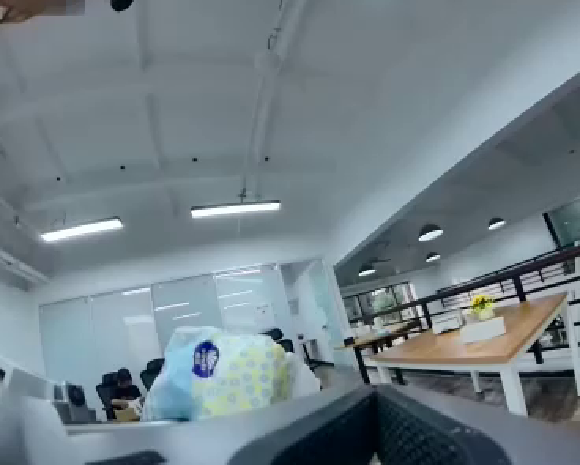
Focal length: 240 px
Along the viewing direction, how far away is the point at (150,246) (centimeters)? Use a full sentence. The z-distance from the camera to the point at (150,246) is 438.2 cm.
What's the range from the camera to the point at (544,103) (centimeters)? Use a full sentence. The range from the camera to the point at (544,103) is 105.7 cm.
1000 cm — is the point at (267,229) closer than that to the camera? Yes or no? Yes.
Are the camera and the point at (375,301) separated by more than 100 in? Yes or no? Yes.
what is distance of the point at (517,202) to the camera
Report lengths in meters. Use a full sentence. The z-distance from the camera to the point at (517,202) is 4.949 m.
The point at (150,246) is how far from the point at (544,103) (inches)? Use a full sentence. The actual distance between the point at (544,103) and the point at (150,246) is close to 221.8 in.
